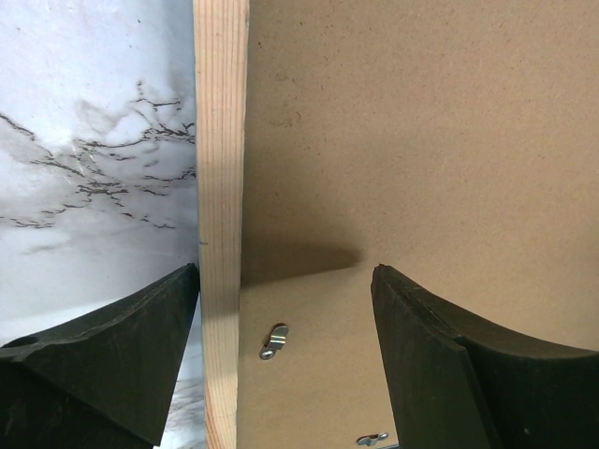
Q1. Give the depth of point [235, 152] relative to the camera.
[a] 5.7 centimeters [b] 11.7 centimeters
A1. b

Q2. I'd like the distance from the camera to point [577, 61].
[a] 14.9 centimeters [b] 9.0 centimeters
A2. a

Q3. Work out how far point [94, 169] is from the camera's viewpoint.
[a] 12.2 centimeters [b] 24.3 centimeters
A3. a

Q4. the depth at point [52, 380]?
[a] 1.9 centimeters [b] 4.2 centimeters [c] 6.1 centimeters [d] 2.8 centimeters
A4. c

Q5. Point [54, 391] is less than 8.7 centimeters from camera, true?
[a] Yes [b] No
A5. a

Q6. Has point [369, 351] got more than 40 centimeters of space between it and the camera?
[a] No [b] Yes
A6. a

